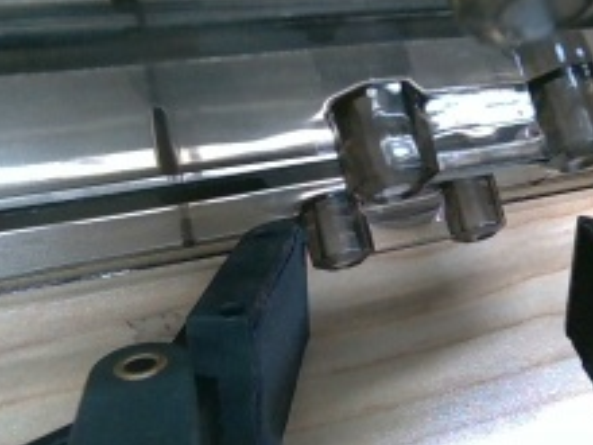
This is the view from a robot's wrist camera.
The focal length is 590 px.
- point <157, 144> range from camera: 3.1 inches
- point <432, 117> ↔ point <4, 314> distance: 2.7 inches
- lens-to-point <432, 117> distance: 3.1 inches
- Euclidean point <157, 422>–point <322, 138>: 1.7 inches
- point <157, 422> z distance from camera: 2.3 inches
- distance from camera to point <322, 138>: 3.3 inches
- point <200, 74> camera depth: 2.7 inches
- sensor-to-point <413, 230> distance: 6.0 inches
